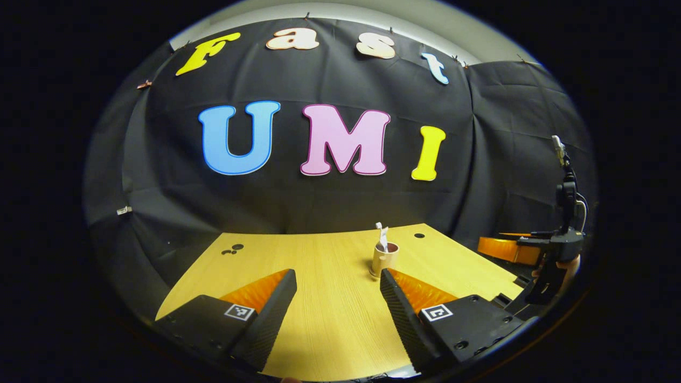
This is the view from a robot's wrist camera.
**Give me the range from the camera to the spot at pixel x=446, y=287. (Unit: centimetres) Use a full sentence.**
The spot at pixel x=446, y=287 has a depth from the camera of 37.7cm.

**Estimate how far from the lens the spot at pixel x=405, y=217 is. (Unit: centimetres) Use a full sentence.**
The spot at pixel x=405, y=217 lies at roughly 83.7cm from the camera.

**Please report the distance between the lens and the spot at pixel x=438, y=85. (Unit: centimetres) Use a full sentence.**
The distance between the lens and the spot at pixel x=438, y=85 is 62.6cm.

**how far is it the spot at pixel x=438, y=85 to the spot at pixel x=446, y=287
(Unit: centimetres) Use a full sentence.**
Taking depth into account, the spot at pixel x=438, y=85 and the spot at pixel x=446, y=287 are 101.5cm apart.

**Can you estimate how far the spot at pixel x=256, y=295 is from the spot at pixel x=405, y=217 (centimetres)? Use a full sentence.**
The real-world distance between the spot at pixel x=405, y=217 and the spot at pixel x=256, y=295 is approximately 85.0cm.

**Range to the spot at pixel x=355, y=128 (centimetres)? Use a full sentence.**
In this image, the depth of the spot at pixel x=355, y=128 is roughly 62.2cm.

**Can you tell how far the spot at pixel x=452, y=305 is from the camera (centimetres)? Use a full sentence.**
The camera is separated from the spot at pixel x=452, y=305 by 6.0cm.

**90cm: is the spot at pixel x=262, y=159 farther than that from the camera? Write 1 for yes and 0 for no.**
0

